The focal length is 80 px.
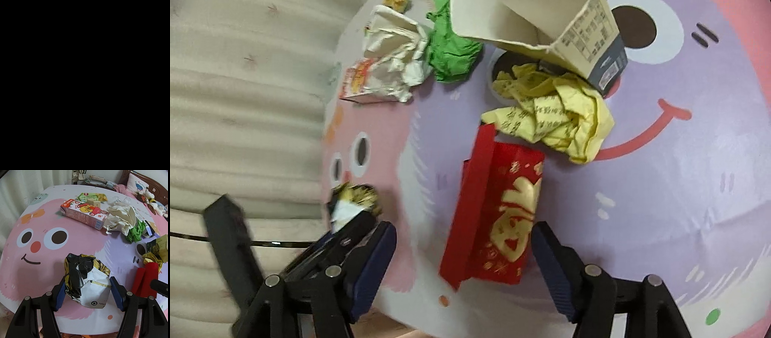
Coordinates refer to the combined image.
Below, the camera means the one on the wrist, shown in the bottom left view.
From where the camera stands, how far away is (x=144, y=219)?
272 millimetres

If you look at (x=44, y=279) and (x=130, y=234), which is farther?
(x=130, y=234)

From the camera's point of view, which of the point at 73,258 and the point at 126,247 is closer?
the point at 73,258

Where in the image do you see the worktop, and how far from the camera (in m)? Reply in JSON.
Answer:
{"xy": [36, 270], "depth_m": 0.158}

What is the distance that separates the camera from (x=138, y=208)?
31.0 cm

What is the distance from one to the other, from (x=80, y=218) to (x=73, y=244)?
0.077 m

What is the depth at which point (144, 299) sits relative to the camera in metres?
0.059

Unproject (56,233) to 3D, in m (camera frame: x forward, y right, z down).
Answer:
(0.199, -0.074, -0.054)

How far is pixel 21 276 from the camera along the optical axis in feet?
0.490

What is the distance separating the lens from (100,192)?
0.322 m

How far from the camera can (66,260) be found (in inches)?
4.51

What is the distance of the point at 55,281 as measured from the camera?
15.4cm

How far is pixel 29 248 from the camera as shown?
0.585 ft

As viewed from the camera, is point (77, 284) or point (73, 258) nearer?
point (77, 284)

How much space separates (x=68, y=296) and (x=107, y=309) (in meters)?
0.088

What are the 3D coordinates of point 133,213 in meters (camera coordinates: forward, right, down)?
(0.159, 0.126, -0.108)

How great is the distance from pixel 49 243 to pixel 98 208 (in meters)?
0.160

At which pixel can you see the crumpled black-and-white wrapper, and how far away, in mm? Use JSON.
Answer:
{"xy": [87, 279], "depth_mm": 95}

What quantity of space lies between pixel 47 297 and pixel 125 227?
0.701ft
